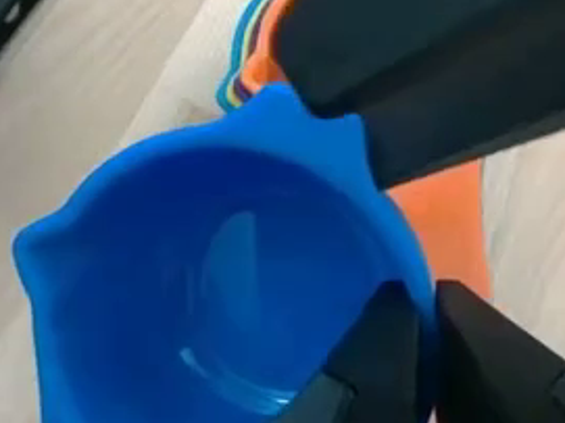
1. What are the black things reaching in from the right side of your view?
Your gripper's fingers
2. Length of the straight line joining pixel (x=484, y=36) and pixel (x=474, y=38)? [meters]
0.001 m
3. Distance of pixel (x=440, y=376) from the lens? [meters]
0.089 m
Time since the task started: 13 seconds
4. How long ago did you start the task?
13 seconds ago
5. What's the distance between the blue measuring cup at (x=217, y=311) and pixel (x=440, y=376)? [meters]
0.050 m
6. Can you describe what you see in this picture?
A blue, cup-like plastic container sits between black gripper fingers, above a light wood-look surface with orange and other colourful layered items on it.
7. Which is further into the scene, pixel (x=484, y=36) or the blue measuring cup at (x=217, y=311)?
the blue measuring cup at (x=217, y=311)
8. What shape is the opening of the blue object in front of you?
It is roughly round, with pointed spouts along the rim.
